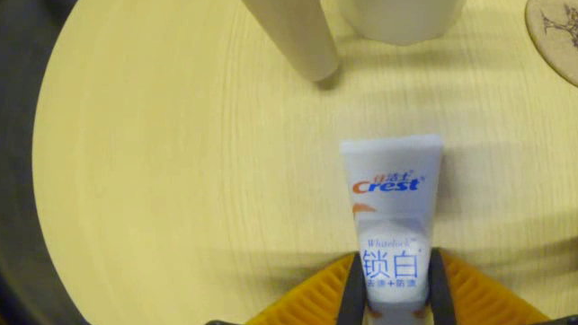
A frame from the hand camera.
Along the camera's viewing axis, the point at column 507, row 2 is 120 mm out.
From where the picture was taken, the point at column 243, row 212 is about 171 mm away.
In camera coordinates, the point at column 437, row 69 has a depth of 137 mm.
